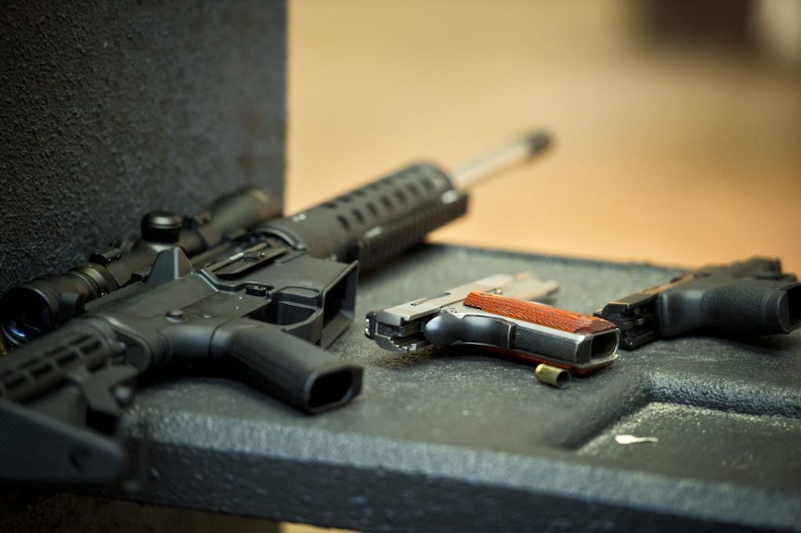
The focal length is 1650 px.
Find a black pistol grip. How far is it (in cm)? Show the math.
Pixel: (287, 365)
Edge pixels: (215, 333), (356, 395)
Apparent size = sqrt((356 - 215)^2 + (395 - 333)^2) = 154 px
Actual size: about 8.1 cm
Depth = focal length * actual size / apparent size = 1650 * 8.1 / 154 = 86.8 cm
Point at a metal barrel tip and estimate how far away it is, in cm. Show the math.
Pixel: (502, 158)
Edge pixels: (454, 181), (549, 134)
Apparent size = sqrt((549 - 454)^2 + (181 - 134)^2) = 106 px
Actual size: about 10.0 cm
Depth = focal length * actual size / apparent size = 1650 * 10.0 / 106 = 155.7 cm
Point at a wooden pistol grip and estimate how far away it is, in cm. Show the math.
Pixel: (538, 313)
Edge pixels: (466, 298), (614, 327)
Apparent size = sqrt((614 - 466)^2 + (327 - 298)^2) = 151 px
Actual size: about 8.6 cm
Depth = focal length * actual size / apparent size = 1650 * 8.6 / 151 = 94.0 cm
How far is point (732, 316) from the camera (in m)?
0.996
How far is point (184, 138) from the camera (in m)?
1.182
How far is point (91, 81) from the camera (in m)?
1.043
